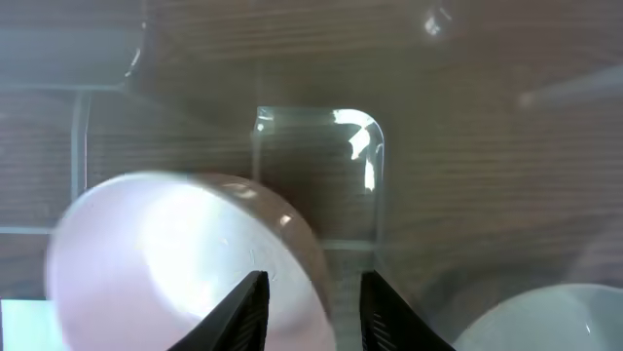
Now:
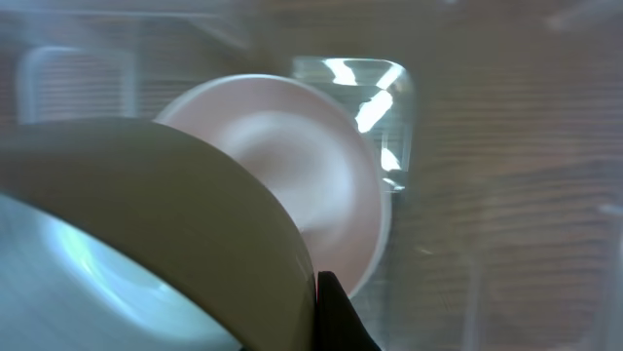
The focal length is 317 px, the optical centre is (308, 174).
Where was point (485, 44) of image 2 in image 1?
[462, 93]
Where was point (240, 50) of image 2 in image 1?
[203, 99]
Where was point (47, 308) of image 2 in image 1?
out of view
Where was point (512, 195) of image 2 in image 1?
[498, 254]
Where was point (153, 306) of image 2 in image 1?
out of view
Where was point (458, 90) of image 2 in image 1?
[435, 141]
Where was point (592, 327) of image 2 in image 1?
out of view
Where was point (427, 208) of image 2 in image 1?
[407, 268]
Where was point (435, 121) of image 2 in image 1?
[413, 174]
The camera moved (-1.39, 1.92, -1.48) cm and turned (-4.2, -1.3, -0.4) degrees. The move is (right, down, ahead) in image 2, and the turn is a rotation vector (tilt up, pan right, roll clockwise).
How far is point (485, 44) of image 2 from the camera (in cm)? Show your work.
In image 1: (462, 93)
Lens distortion: small
Without the rotation = (462, 93) rotated by (4.2, 1.3, 0.4) degrees = (475, 68)
Disparity in y = 68 - 44 = 24 px
Pixels from centre = 68 - 174 = -106 px
Depth = (focal length · move down - pixels from centre · move ahead) / disparity = (317 · 1.92 - (-106) · (-1.48)) / 24 = (608.64 - 156.88) / 24 = 451.76 / 24 = 18.8 cm
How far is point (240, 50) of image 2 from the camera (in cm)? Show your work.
In image 1: (203, 99)
Lens distortion: small
Without the rotation = (203, 99) rotated by (4.2, 1.3, 0.4) degrees = (209, 74)
Disparity in x = 209 - 240 = -31 px
Pixels from centre = 209 - 308 = -99 px
Depth = (focal length · move right - pixels from centre · move ahead) / disparity = (317 · (-1.39) - (-99) · (-1.48)) / (-31) = (-440.63 - 146.52) / (-31) = -587.15 / (-31) = 18.9 cm
